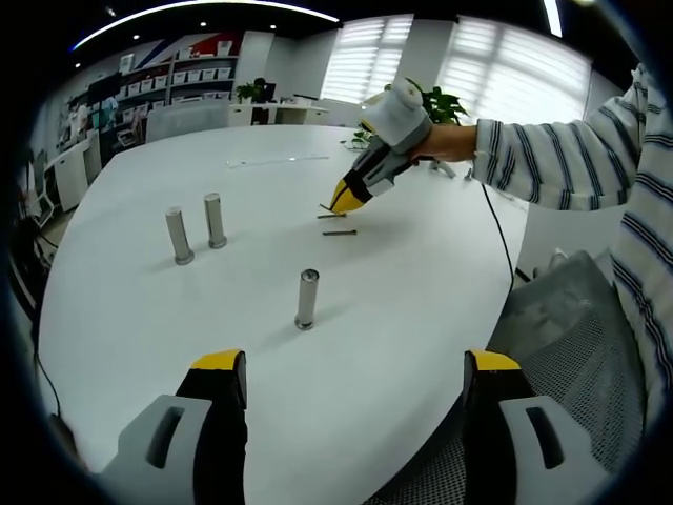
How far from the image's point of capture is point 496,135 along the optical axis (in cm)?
19.7

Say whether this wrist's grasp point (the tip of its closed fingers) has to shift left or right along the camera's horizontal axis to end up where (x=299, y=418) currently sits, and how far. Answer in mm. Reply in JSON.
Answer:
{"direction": "left", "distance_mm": 42}

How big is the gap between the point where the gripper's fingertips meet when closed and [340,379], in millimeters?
65

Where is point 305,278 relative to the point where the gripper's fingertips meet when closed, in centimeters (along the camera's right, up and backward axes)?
(-3.6, 4.4, -4.1)

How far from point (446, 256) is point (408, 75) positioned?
303.7cm

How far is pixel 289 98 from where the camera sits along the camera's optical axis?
10.130 feet

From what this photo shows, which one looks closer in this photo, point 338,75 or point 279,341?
point 279,341

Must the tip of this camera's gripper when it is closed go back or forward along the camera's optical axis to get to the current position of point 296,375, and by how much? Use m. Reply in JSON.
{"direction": "forward", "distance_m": 0.042}

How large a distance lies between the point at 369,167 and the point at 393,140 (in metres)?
0.072

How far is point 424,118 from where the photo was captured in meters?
0.211

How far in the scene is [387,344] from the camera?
200 millimetres

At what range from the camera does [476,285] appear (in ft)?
1.003

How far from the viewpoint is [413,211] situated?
1.465ft

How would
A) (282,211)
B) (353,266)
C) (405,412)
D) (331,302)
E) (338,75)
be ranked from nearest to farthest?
1. (405,412)
2. (331,302)
3. (353,266)
4. (282,211)
5. (338,75)

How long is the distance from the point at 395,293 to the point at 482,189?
931 mm

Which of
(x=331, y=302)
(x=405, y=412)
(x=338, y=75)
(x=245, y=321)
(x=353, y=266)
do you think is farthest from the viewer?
(x=338, y=75)

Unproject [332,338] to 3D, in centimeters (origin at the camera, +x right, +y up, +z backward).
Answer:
(-1.6, -7.3, -19.3)

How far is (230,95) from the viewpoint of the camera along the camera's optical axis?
3.394m

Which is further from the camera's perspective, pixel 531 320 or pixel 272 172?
pixel 272 172

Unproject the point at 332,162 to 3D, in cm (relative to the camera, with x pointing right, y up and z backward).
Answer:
(-5.1, 26.5, -58.6)

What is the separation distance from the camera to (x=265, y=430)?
11.5 cm

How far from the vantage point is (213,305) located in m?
0.182

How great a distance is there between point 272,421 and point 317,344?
8.0cm

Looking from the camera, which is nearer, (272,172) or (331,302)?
(331,302)

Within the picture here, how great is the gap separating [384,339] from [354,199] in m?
0.183

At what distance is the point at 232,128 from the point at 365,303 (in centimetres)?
102.2

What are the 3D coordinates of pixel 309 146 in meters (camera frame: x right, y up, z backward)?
(-0.140, 0.373, -0.681)
